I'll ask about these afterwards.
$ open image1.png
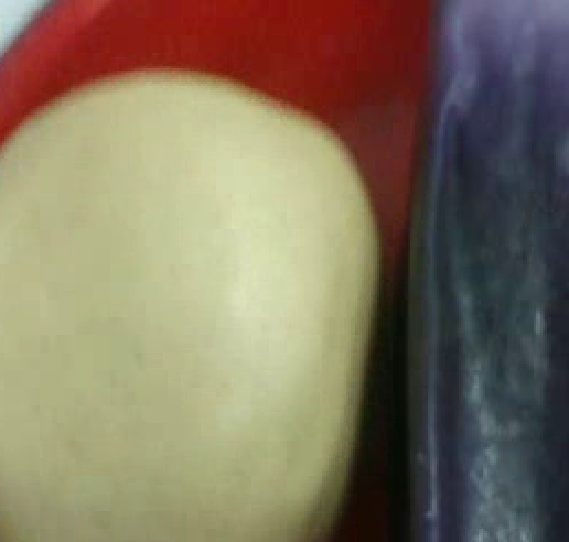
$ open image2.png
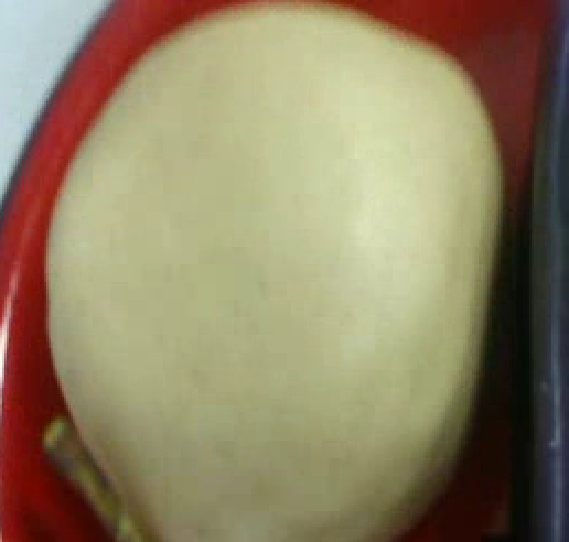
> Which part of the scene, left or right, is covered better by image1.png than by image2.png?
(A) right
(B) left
A
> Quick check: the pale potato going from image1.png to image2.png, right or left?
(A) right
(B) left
A
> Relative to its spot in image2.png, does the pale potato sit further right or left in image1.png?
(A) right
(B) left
B
